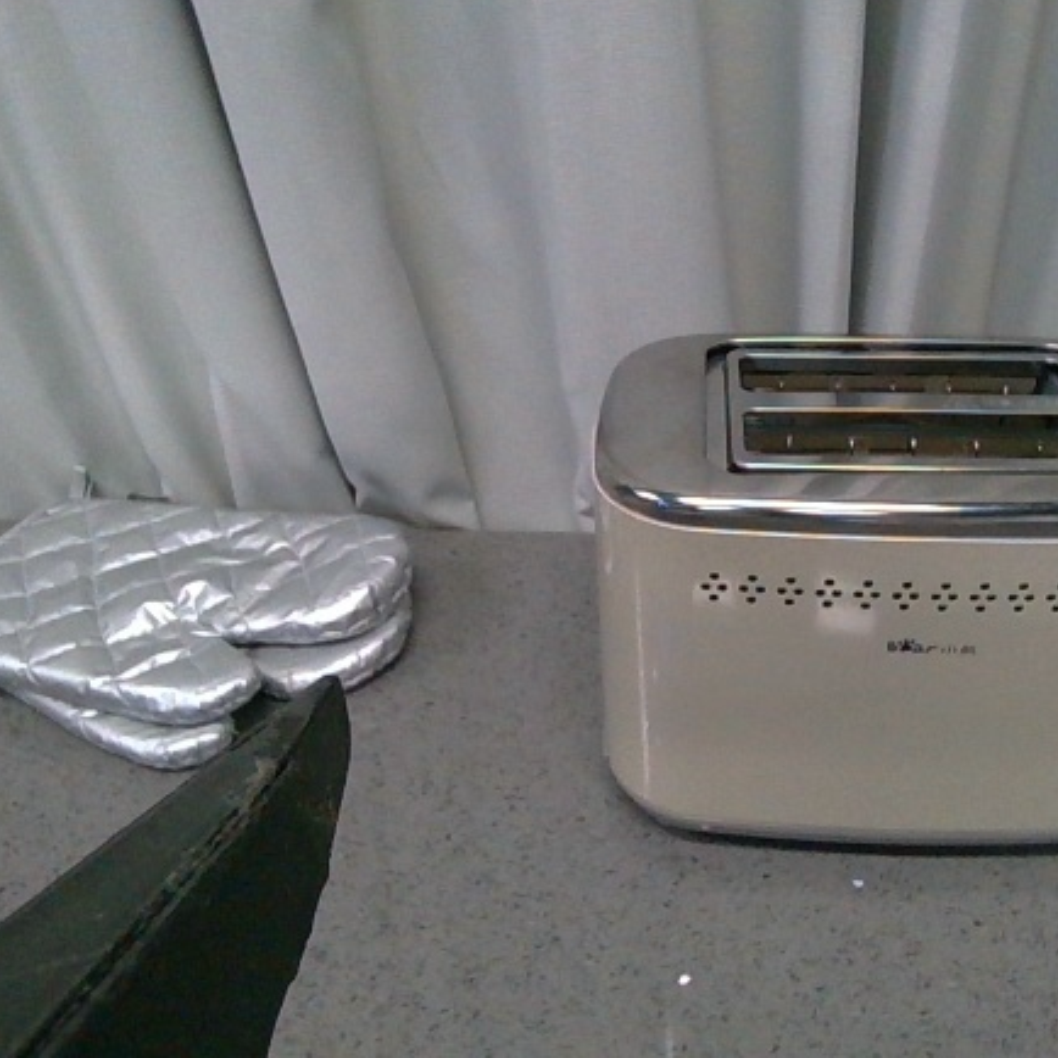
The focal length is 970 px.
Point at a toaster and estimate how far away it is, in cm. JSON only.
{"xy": [910, 571], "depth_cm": 33.2}
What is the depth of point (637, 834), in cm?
42.7
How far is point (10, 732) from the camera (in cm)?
48.4
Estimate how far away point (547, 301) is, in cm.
56.2
